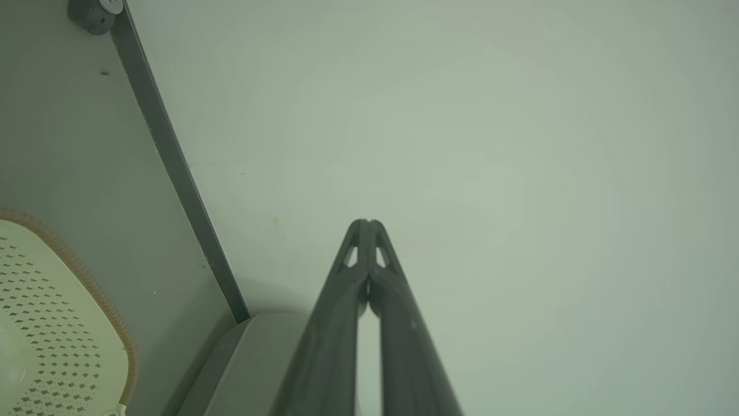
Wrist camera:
Question: Distance between the surface at (47, 338) and the surface at (660, 137) please
Answer in centimeters.
Answer: approximately 104.0 cm

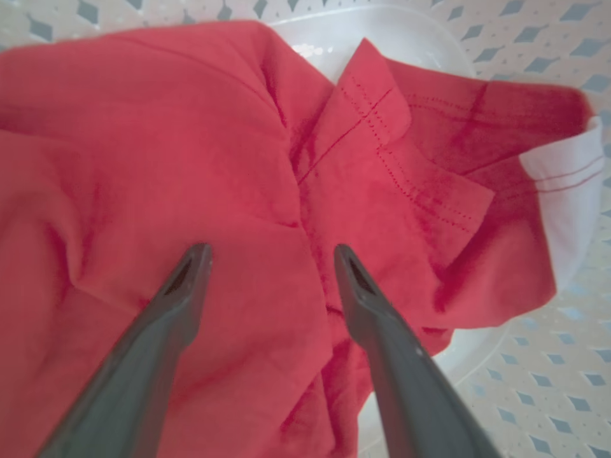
Question: Distance between the surface at (309, 221) and the surface at (342, 17) please
Answer in centimeters.
Answer: approximately 8.3 cm

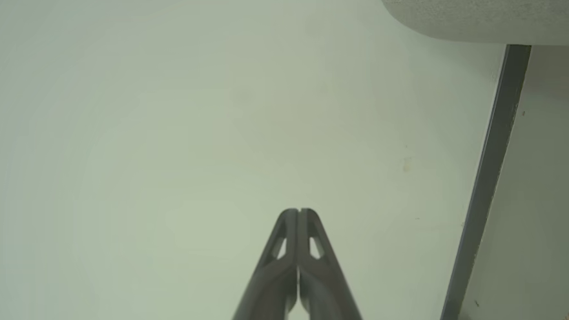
Question: Distance between the surface at (30, 311) and the surface at (154, 200) please
Answer in centimeters.
Answer: approximately 39.6 cm

